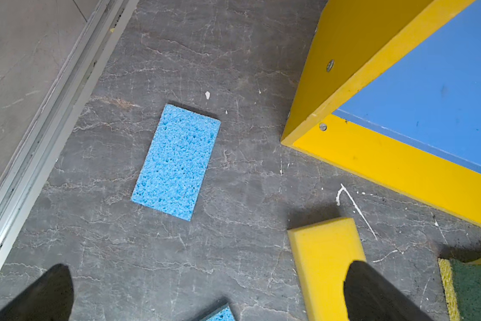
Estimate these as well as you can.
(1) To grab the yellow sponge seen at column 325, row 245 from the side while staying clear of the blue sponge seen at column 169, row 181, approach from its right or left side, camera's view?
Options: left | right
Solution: right
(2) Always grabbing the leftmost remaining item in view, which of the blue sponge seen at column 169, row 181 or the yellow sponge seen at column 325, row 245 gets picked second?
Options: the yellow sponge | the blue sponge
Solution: the yellow sponge
